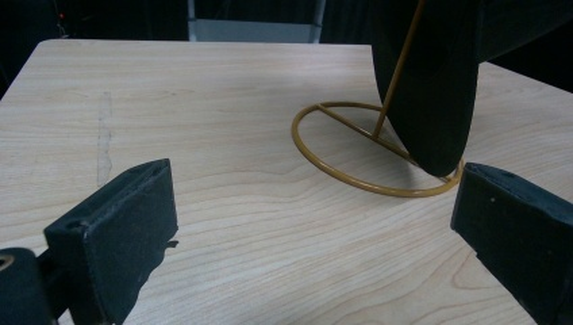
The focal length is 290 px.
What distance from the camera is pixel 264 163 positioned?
0.756ft

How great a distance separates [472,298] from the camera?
6.03 inches

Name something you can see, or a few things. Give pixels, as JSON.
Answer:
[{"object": "gold wire stand", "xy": [376, 137]}]

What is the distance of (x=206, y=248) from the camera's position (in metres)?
0.161

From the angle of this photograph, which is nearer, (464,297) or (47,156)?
(464,297)

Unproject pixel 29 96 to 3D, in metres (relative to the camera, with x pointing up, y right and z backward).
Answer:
(0.060, -0.235, -0.267)

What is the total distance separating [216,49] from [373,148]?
1.018ft

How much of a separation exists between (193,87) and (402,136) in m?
0.225

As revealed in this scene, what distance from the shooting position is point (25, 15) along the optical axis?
107.9 cm

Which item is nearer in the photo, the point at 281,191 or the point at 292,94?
the point at 281,191

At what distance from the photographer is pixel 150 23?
4.612ft

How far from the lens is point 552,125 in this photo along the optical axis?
0.375 metres

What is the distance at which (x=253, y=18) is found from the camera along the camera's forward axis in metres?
1.826

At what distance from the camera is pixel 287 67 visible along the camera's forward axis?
42.7 centimetres

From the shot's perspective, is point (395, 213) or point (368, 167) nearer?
point (395, 213)

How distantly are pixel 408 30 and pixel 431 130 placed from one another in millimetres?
79

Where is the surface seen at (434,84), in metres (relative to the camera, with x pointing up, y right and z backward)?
(0.050, 0.097, -0.188)

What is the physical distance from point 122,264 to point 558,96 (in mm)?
660
